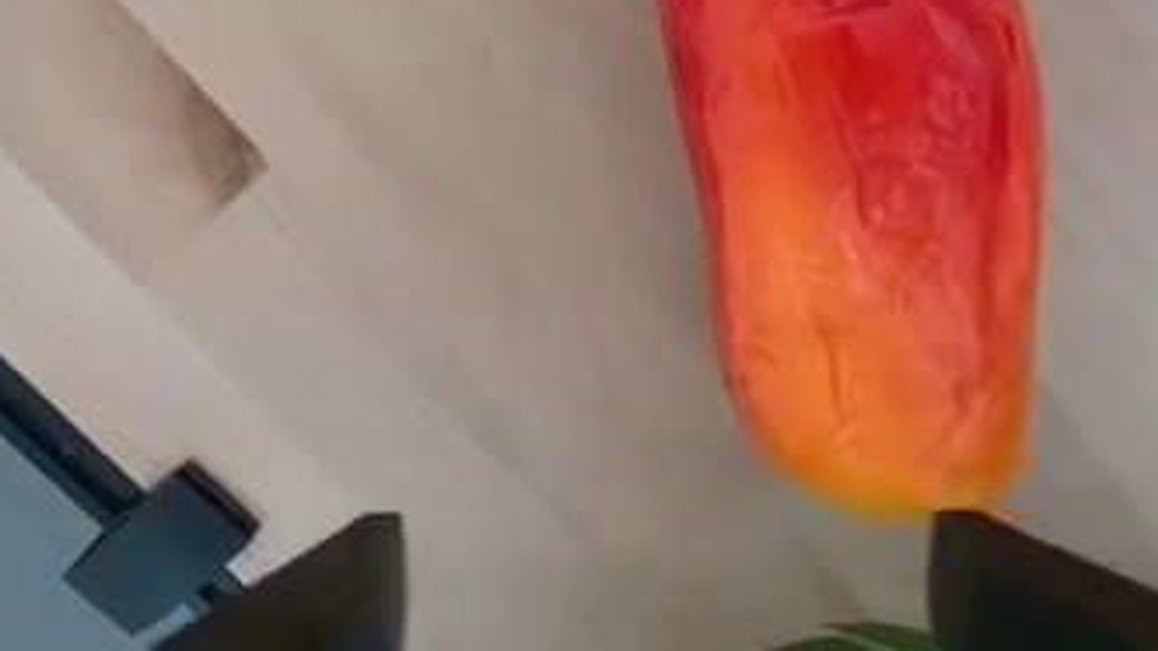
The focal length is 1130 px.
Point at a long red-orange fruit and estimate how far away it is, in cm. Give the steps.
Pixel: (841, 12)
Endpoints: (701, 204), (1042, 143)
Apparent span = sqrt((1042 - 701)^2 + (204 - 143)^2) = 346 px
Real span: about 5.0 cm
Depth = focal length * real span / apparent span = 1130 * 5.0 / 346 = 16.3 cm
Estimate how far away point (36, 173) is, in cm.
24.3
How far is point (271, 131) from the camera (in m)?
0.228
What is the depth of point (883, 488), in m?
0.187
